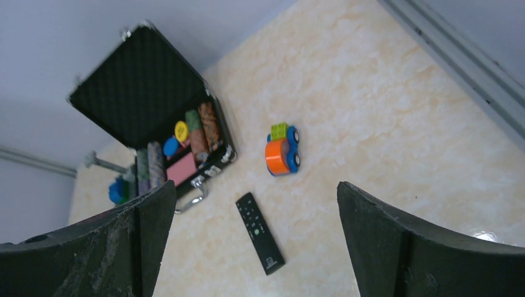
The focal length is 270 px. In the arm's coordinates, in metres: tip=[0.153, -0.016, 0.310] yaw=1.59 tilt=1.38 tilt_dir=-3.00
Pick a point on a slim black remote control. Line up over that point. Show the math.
Slim black remote control: at (260, 232)
Going straight down, the gripper lands at: (370, 249)
Offset right in the image ≈ -0.183 m
Offset up in the image ≈ 0.040 m
Image right, in the arm's axes = (cos(yaw), sin(yaw)) = (cos(1.59), sin(1.59)) = (-0.019, 1.000)
Image up, in the arm's axes = (-sin(yaw), cos(yaw)) = (-1.000, -0.019)
Move = offset right · image right + offset up · image up = -0.183 · (-0.019, 1.000) + 0.040 · (-1.000, -0.019) = (-0.037, -0.184) m
New position = tip + move = (0.153, -0.016) + (-0.037, -0.184) = (0.116, -0.200) m
Distance to move = √((-0.037)² + (-0.184)²) = 0.188 m
Already lined up (within 0.02 m)? 0.188 ≥ 0.02, so no
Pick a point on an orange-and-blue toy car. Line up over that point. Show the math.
Orange-and-blue toy car: at (282, 152)
Going straight down, the gripper lands at: (370, 249)
Offset right in the image ≈ -0.110 m
Offset up in the image ≈ 0.163 m
Image right, in the arm's axes = (cos(yaw), sin(yaw)) = (cos(1.59), sin(1.59)) = (-0.019, 1.000)
Image up, in the arm's axes = (-sin(yaw), cos(yaw)) = (-1.000, -0.019)
Move = offset right · image right + offset up · image up = -0.110 · (-0.019, 1.000) + 0.163 · (-1.000, -0.019) = (-0.161, -0.113) m
New position = tip + move = (0.153, -0.016) + (-0.161, -0.113) = (-0.008, -0.129) m
Distance to move = √((-0.161)² + (-0.113)²) = 0.197 m
Already lined up (within 0.02 m)? 0.197 ≥ 0.02, so no
